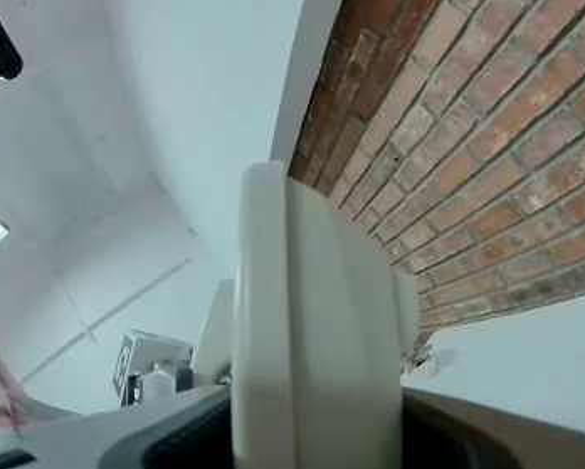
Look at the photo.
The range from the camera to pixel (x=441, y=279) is 0.57 metres.
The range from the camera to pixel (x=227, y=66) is 0.56 metres.
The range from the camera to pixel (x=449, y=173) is 0.43 metres.
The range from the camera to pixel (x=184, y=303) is 2.22 metres.
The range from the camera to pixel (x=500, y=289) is 0.44 metres.
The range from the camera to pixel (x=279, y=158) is 0.69 metres.
